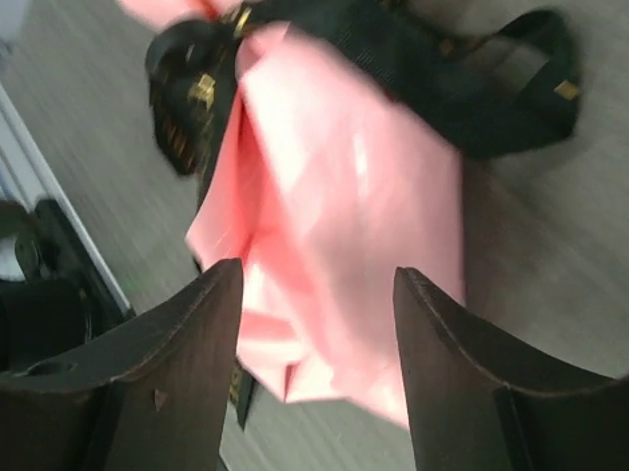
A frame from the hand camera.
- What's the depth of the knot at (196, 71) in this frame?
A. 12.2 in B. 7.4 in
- B
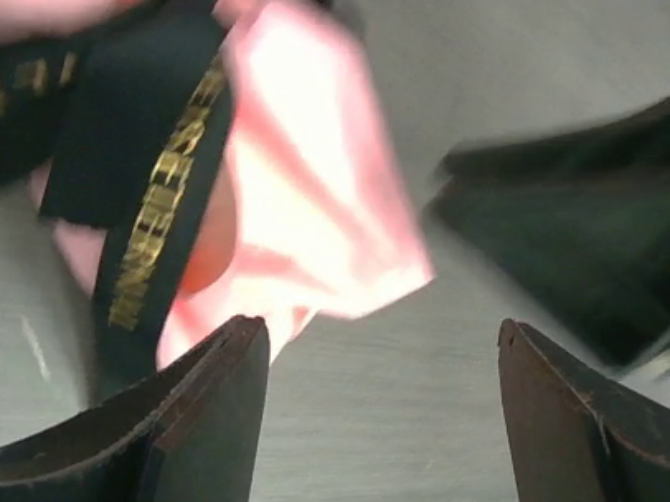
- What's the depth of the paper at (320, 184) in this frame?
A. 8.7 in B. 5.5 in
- A
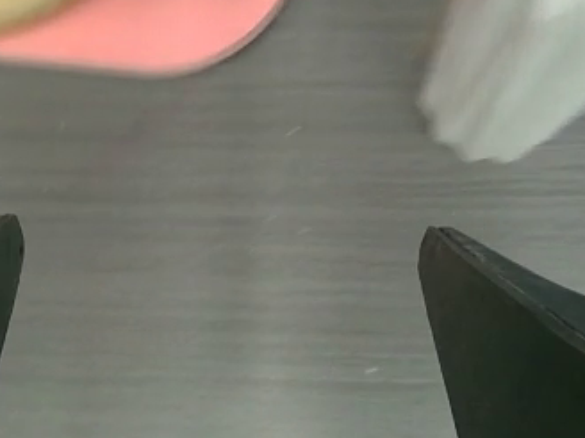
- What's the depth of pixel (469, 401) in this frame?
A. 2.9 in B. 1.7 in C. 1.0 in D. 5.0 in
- D
